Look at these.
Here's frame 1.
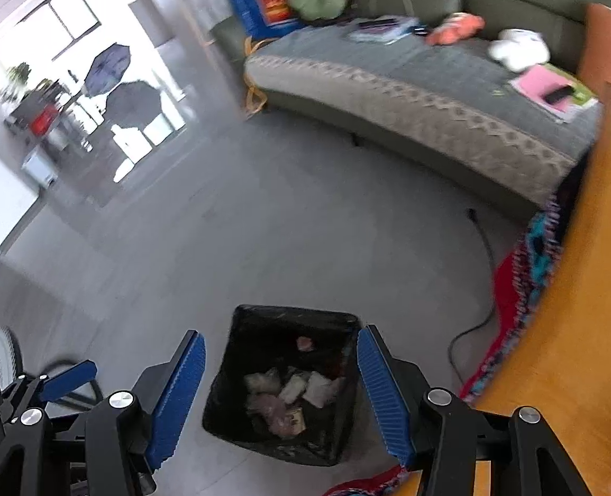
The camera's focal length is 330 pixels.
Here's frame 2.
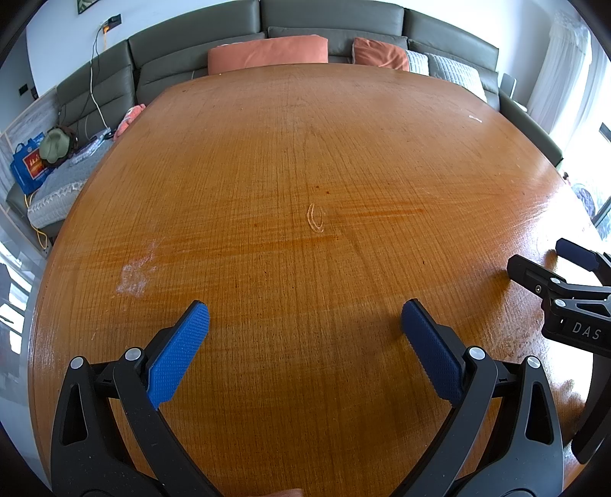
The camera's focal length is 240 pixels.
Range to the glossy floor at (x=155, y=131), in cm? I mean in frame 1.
219.9

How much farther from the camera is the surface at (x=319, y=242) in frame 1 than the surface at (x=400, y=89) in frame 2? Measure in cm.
82.3

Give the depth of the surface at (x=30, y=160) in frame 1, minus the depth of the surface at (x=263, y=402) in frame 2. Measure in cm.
210.3

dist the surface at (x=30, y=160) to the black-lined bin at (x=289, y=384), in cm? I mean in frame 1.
316.0

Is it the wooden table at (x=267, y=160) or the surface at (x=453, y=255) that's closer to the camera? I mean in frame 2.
surface at (x=453, y=255)

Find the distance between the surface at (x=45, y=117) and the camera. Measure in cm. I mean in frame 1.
241.5

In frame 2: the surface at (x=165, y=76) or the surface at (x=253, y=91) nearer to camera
surface at (x=253, y=91)

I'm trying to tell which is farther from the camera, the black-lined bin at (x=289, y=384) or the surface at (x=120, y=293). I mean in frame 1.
surface at (x=120, y=293)

